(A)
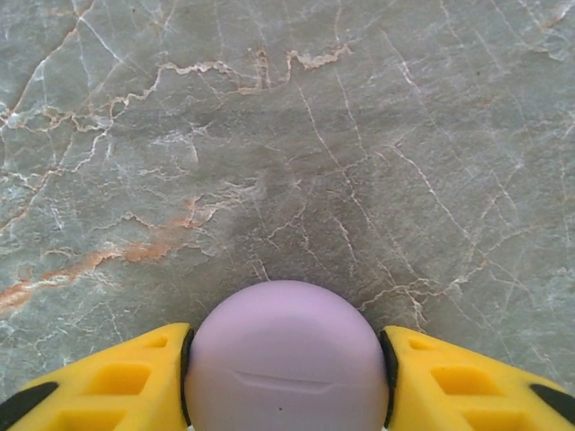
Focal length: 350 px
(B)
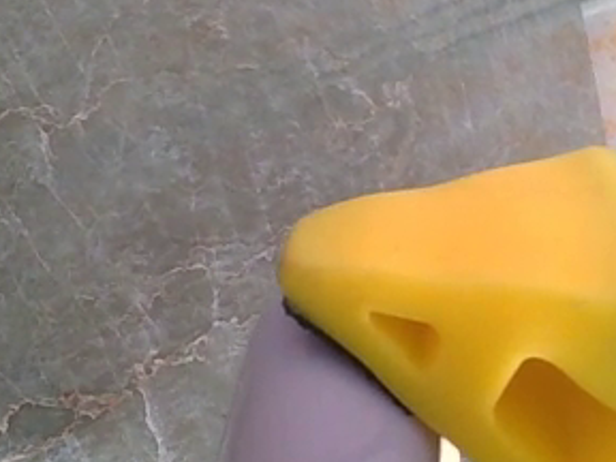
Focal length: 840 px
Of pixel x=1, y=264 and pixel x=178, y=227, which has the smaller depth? Pixel x=1, y=264
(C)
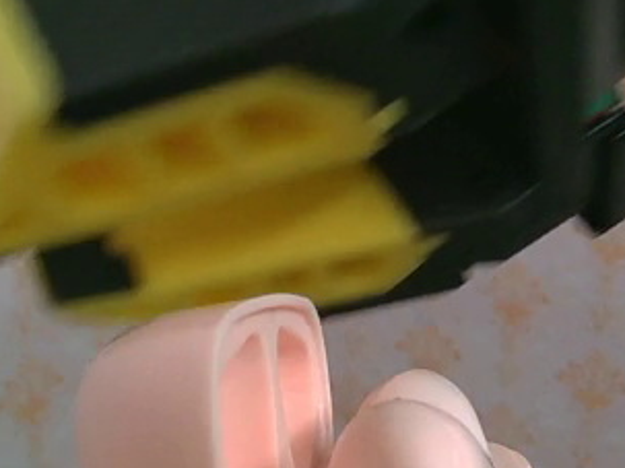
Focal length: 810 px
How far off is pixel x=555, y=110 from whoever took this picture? Around 4.2 inches
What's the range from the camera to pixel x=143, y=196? Around 4.2 inches
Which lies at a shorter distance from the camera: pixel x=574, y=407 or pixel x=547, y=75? Pixel x=547, y=75
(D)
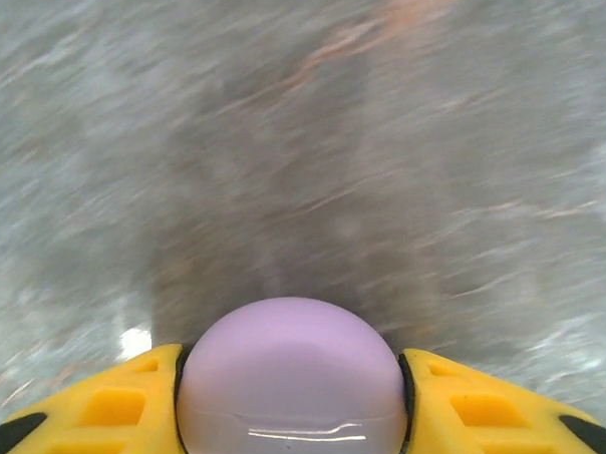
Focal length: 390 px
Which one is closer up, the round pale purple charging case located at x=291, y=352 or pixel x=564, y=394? The round pale purple charging case located at x=291, y=352
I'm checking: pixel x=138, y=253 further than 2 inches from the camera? Yes
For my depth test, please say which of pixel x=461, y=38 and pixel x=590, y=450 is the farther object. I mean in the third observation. Pixel x=590, y=450
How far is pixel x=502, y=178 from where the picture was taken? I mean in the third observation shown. Around 4.8 inches
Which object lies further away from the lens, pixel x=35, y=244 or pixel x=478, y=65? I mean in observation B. Pixel x=478, y=65
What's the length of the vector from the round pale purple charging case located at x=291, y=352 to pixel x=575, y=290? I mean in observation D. Around 2.8 inches
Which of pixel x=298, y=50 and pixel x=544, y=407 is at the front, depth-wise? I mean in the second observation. Pixel x=544, y=407
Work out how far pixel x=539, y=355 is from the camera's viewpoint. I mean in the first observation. Around 3.6 inches
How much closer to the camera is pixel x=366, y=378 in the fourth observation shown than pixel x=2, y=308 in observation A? 1.1 inches
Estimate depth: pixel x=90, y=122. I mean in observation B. Around 7.7 inches
